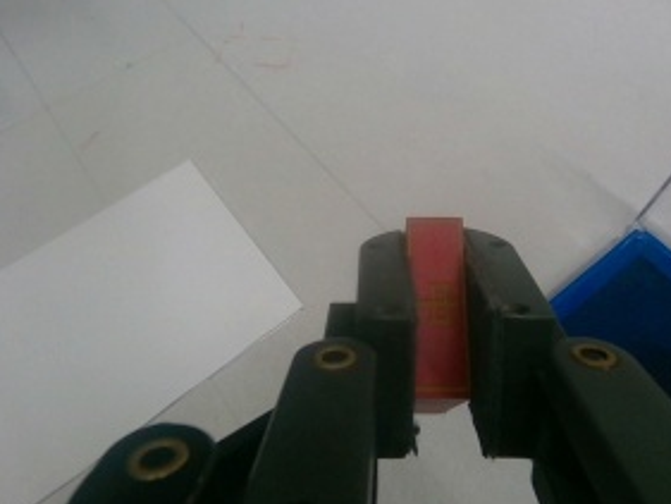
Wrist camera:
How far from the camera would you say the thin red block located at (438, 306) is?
93 mm.
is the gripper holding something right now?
Yes, it is.
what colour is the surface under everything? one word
White
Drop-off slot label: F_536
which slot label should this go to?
Slot F_536
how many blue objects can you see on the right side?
There is one blue object.
